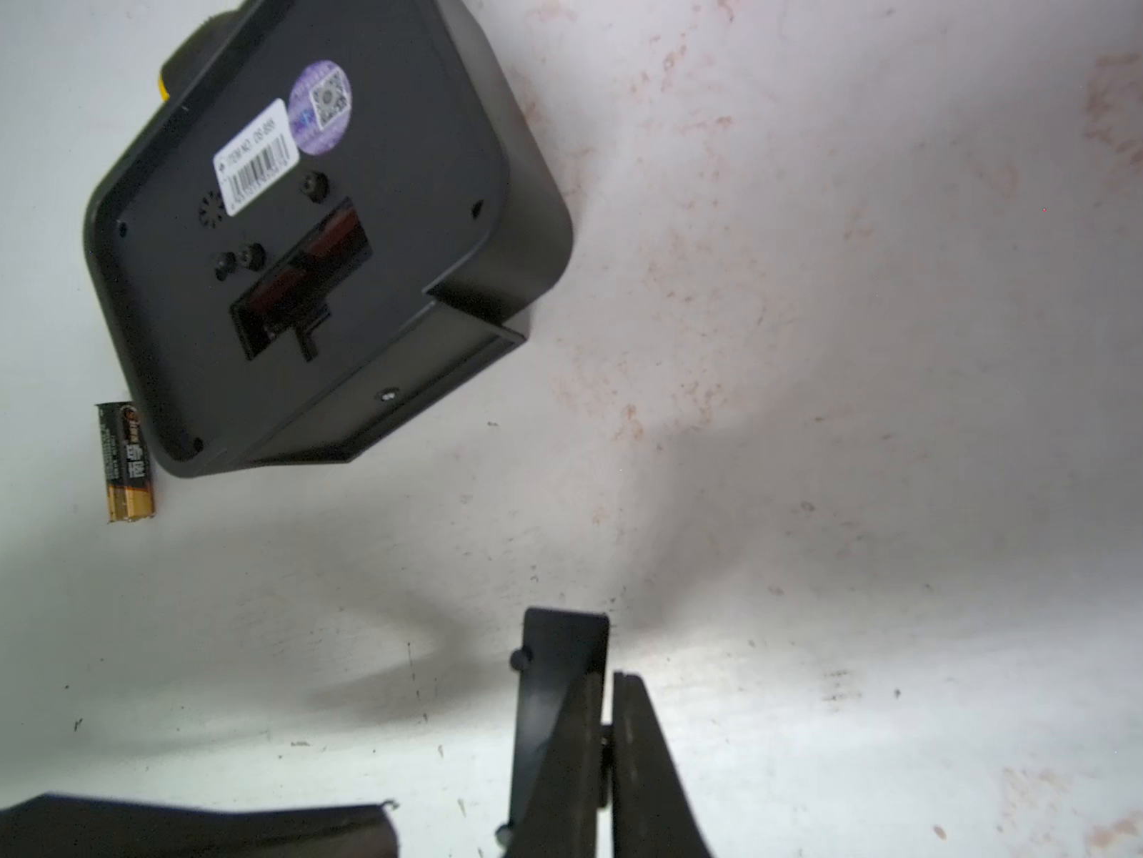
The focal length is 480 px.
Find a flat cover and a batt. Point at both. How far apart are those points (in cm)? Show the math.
Flat cover: pixel (560, 646), depth ~ 9.1 cm
Batt: pixel (126, 460), depth ~ 20.7 cm
Offset across the image ~ 19.9 cm
Depth offset = 20.7 - 9.1 = 11.6 cm
Distance = sqrt(offset across the image**2 + depth offset**2) = sqrt(19.9**2 + 11.6**2) = 23.0 cm
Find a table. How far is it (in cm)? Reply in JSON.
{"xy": [872, 445], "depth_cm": 12.2}
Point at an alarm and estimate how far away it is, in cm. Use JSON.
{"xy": [382, 186], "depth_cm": 12.4}
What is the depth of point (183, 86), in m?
0.145
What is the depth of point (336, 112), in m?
0.129
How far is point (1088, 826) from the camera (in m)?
0.110
